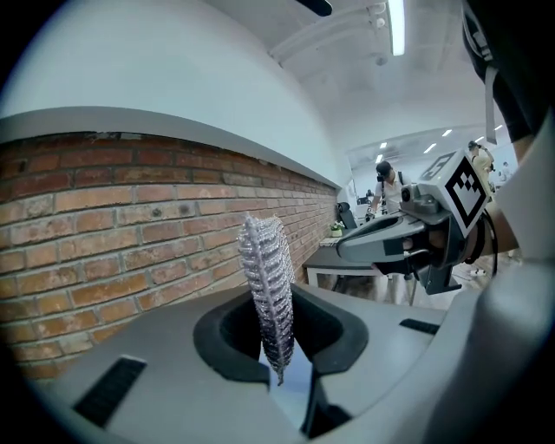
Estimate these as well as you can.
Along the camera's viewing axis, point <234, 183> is 54.7 centimetres out.
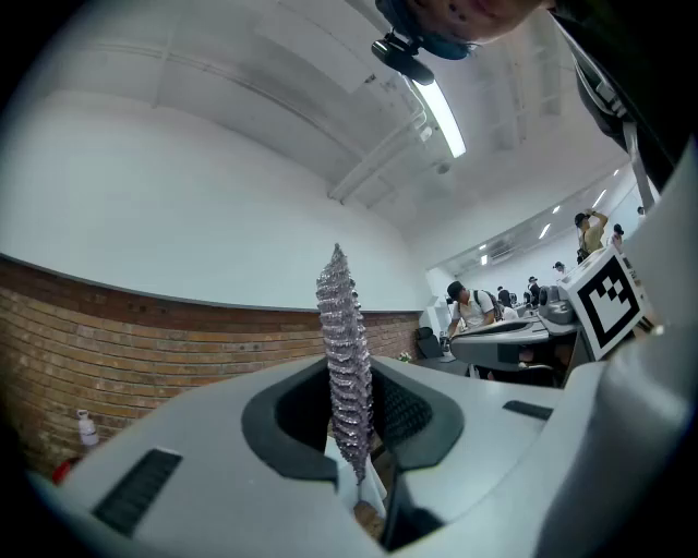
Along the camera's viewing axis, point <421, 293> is 266.7 centimetres out.
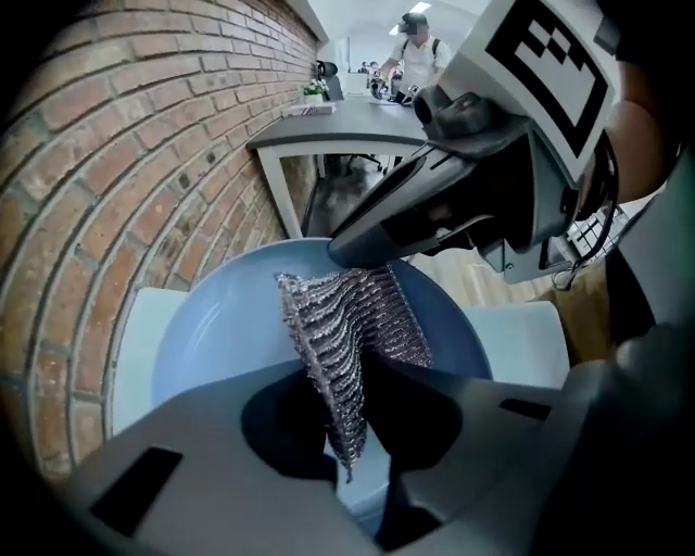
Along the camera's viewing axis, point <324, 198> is 141.2 centimetres out.
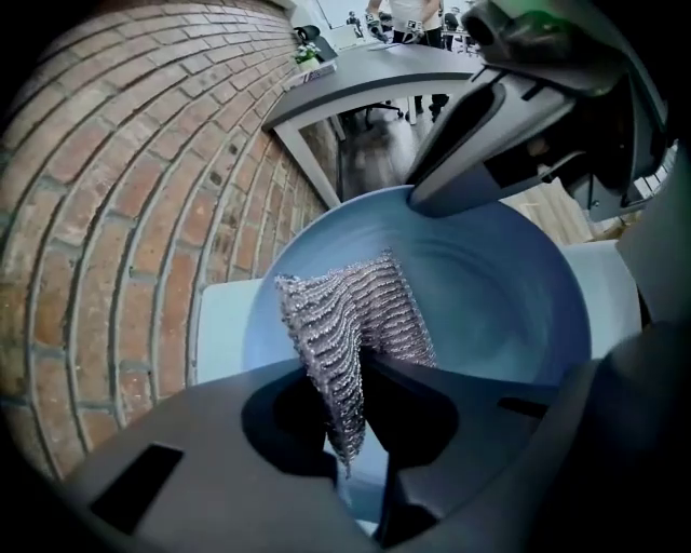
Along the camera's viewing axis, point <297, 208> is 55.4 centimetres out.
